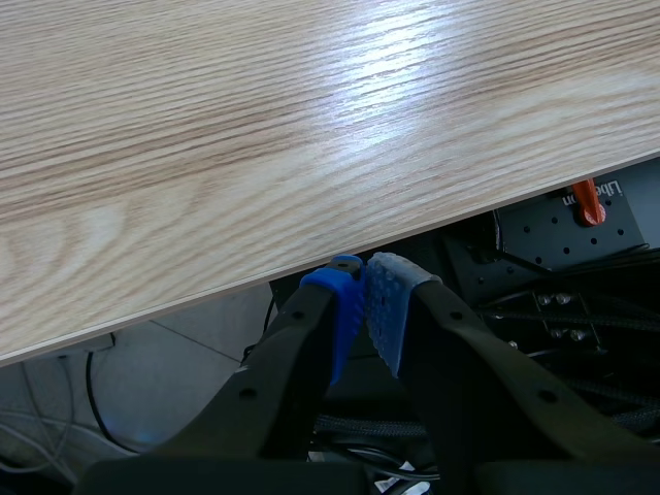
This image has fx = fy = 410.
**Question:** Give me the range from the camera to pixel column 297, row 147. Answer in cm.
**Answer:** 13.1 centimeters

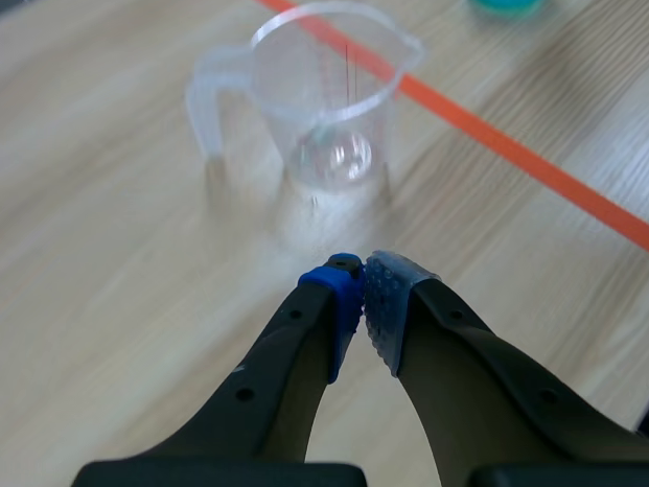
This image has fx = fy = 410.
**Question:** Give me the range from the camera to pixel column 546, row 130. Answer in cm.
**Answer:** 31.8 centimeters

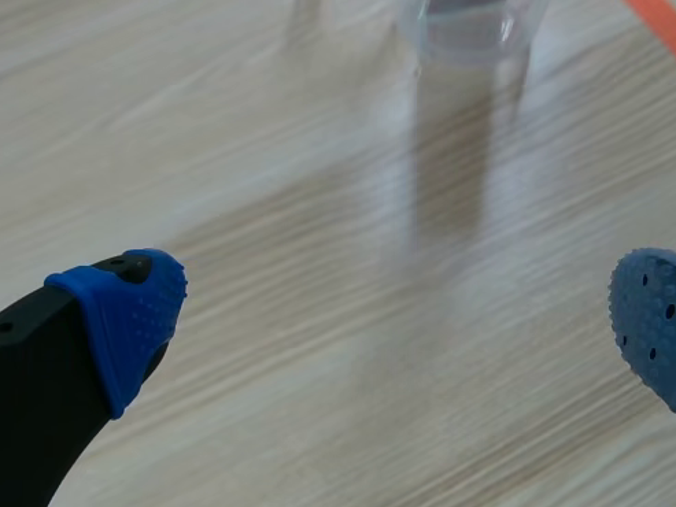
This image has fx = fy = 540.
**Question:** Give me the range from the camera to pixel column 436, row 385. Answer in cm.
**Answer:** 23.0 centimeters

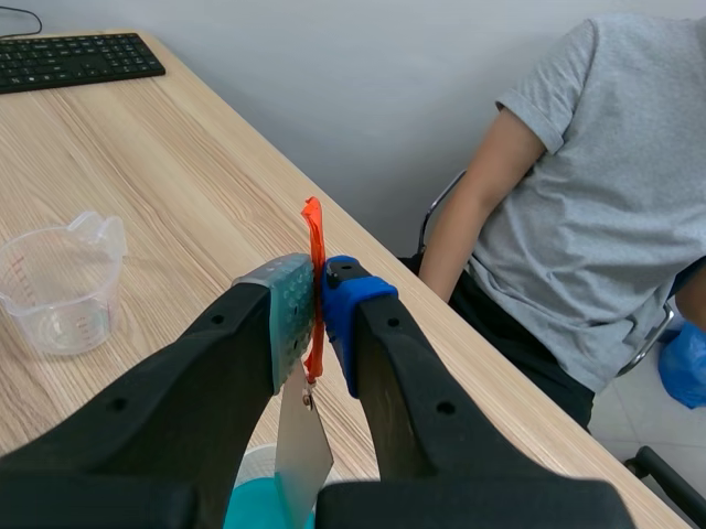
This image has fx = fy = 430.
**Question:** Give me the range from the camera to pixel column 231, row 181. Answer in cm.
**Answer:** 60.6 centimeters

